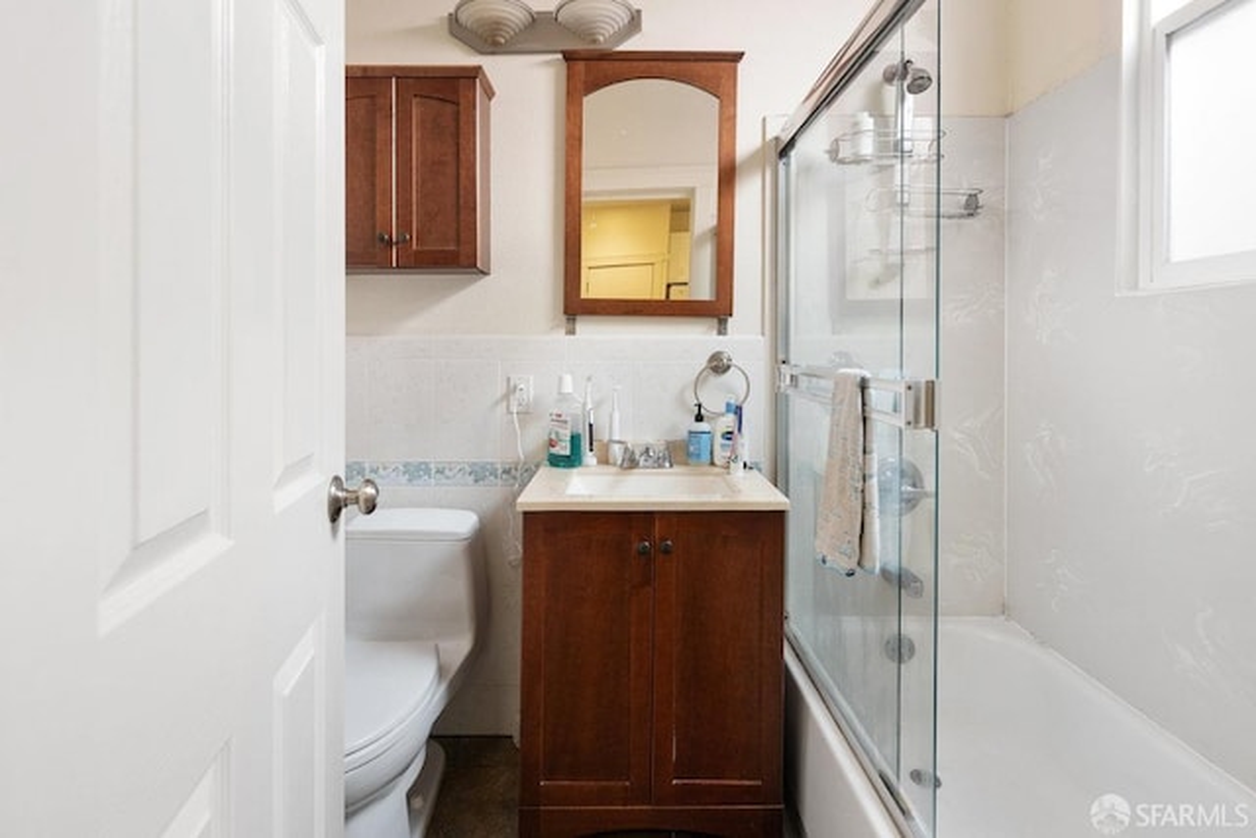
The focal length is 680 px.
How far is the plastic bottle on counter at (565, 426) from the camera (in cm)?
197.0
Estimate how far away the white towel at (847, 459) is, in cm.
130.8
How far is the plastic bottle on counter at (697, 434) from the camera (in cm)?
198.9
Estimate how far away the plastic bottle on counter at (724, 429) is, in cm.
196.9
